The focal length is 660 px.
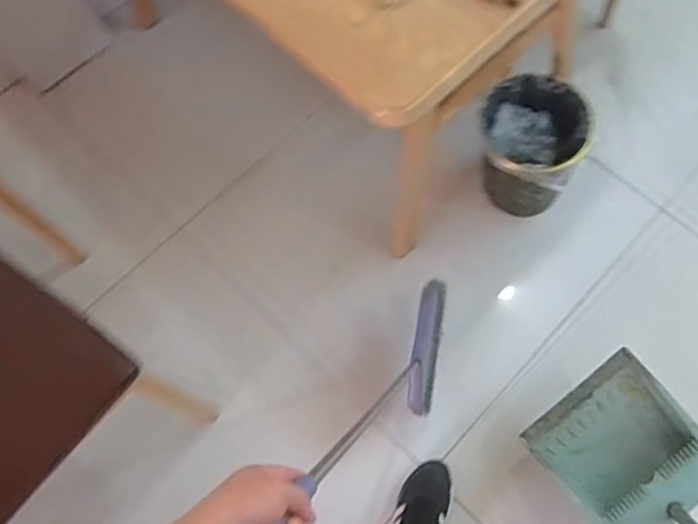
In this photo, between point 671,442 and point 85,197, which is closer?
point 671,442

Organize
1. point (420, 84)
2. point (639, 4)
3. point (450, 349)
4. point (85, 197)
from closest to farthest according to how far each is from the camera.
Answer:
point (420, 84) < point (450, 349) < point (85, 197) < point (639, 4)

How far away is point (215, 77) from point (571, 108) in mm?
811

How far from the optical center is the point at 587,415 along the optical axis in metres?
1.165

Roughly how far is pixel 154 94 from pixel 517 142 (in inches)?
34.34

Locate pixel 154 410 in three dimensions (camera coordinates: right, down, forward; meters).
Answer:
(-0.377, 0.293, 1.374)

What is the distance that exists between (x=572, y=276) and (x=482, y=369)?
0.291 metres

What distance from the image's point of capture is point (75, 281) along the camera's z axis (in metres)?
1.514

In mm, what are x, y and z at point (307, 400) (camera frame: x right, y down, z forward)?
(-81, 283, 1386)

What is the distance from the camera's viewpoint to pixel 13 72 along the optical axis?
1.642 metres

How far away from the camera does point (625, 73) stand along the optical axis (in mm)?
1782

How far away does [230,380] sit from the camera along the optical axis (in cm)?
140.5

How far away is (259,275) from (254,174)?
0.232m

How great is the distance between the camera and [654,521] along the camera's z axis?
3.380 feet

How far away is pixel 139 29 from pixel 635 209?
4.205 ft

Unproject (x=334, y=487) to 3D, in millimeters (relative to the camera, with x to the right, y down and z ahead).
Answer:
(-24, 434, 1303)

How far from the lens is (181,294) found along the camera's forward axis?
4.834ft

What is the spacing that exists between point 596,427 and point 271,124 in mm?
935

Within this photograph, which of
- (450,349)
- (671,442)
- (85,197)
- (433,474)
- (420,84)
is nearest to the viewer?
(420,84)

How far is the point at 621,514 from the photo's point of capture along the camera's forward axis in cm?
106.4

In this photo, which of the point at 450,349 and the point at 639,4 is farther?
the point at 639,4

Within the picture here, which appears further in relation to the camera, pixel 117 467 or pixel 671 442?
pixel 117 467

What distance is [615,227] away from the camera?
1.424 meters
